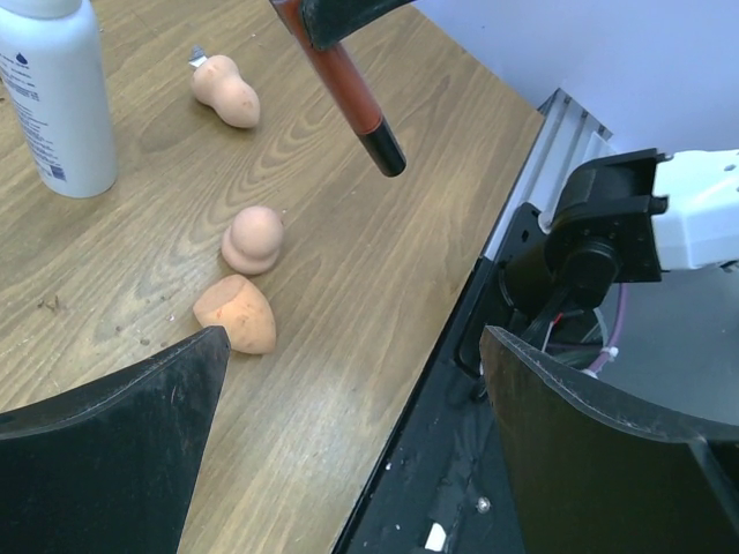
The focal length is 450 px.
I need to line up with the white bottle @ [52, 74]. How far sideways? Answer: Around 13.8 centimetres to the left.
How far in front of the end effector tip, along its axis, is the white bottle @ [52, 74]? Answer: The white bottle @ [52, 74] is 12.1 centimetres ahead.
